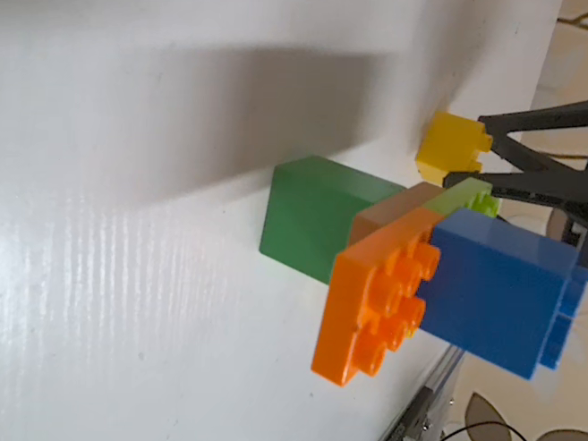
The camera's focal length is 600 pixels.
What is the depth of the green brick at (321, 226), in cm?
20.2
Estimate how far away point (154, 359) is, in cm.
18.2
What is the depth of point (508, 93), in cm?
50.4
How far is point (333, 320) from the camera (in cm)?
15.0
